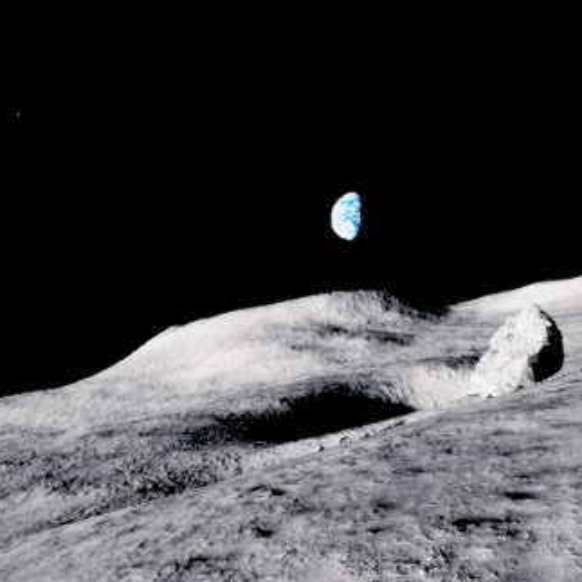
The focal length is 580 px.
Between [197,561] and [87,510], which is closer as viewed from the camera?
[197,561]

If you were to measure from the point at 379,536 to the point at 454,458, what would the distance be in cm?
465

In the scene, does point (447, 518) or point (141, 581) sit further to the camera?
point (141, 581)

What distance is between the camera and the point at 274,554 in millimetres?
8398

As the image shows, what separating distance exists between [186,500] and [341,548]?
39.0ft

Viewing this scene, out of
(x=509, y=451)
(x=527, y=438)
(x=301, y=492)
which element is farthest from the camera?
(x=301, y=492)

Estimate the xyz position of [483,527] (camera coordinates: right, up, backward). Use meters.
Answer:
(2.39, -2.86, -6.99)

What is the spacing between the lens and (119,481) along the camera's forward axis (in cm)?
8191

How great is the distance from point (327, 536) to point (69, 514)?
65438 millimetres

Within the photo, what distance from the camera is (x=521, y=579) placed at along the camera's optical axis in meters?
5.35

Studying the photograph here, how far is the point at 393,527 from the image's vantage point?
8.05 m

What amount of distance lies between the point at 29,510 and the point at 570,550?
3107 inches

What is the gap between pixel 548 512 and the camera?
6.81 metres

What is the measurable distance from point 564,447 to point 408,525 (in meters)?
3.95

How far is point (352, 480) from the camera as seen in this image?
497 inches

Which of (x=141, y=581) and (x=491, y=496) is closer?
(x=491, y=496)

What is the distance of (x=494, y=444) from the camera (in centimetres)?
1230

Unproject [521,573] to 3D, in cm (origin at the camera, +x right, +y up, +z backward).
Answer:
(223, -268, -546)

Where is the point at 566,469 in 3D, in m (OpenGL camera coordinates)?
(4.18, -2.68, -8.37)

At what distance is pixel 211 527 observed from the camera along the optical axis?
11.7 metres

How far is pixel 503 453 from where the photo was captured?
11064 millimetres

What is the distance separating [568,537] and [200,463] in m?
81.9

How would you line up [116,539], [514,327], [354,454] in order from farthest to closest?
[514,327] → [354,454] → [116,539]
